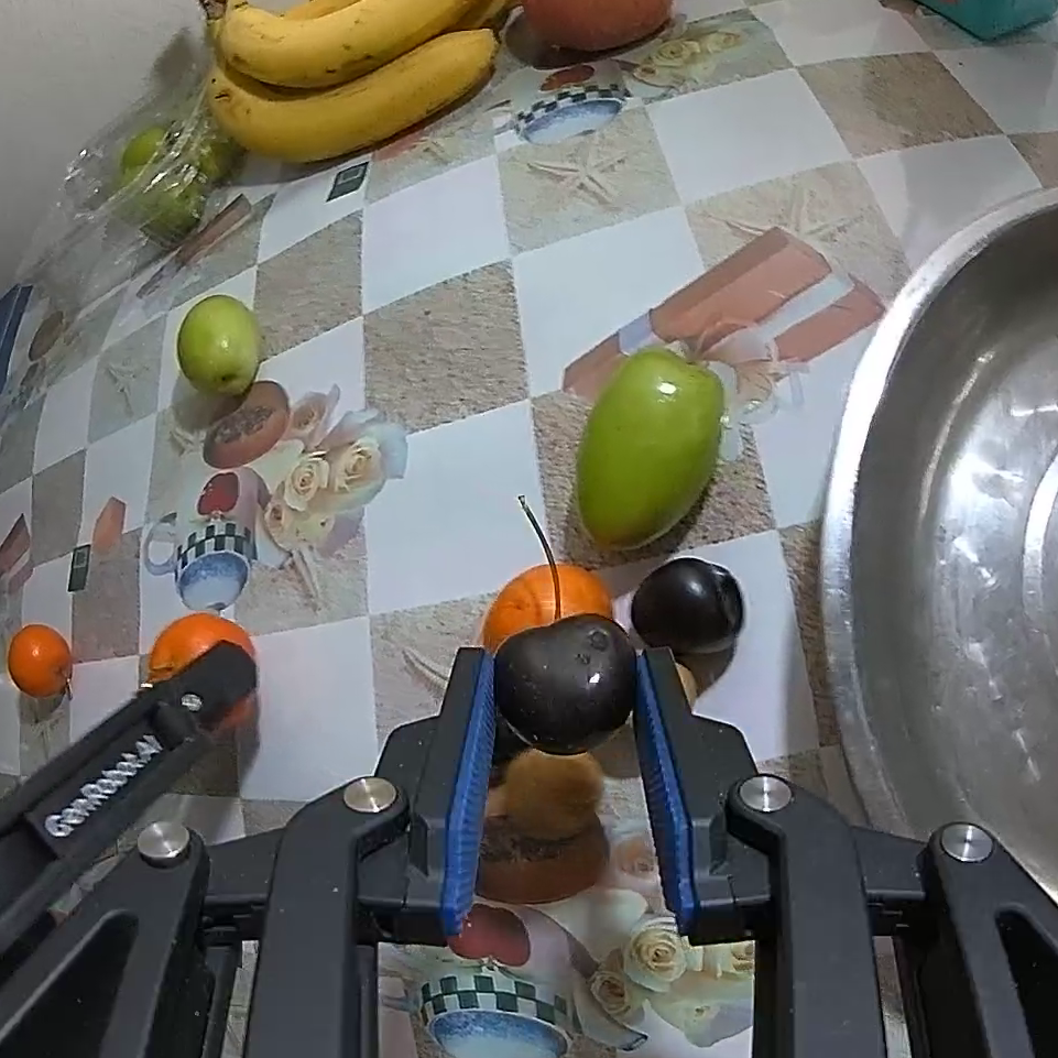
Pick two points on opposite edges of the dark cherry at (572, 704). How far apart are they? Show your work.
Physical span ≈ 2.4 cm
Opposite edges: (552, 623), (584, 749)
Span in pixels = √((584 − 552)² + (749 − 623)²) = 130 px
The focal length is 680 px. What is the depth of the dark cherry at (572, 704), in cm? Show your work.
Depth = focal length × physical span ÷ span in pixels = 680 × 2.4 ÷ 130 = 12.6 cm
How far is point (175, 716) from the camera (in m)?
0.116
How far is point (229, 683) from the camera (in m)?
0.179
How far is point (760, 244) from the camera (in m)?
0.210
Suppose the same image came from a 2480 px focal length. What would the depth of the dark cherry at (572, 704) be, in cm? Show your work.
Depth = focal length × physical span ÷ span in pixels = 2480 × 2.4 ÷ 130 = 45.8 cm
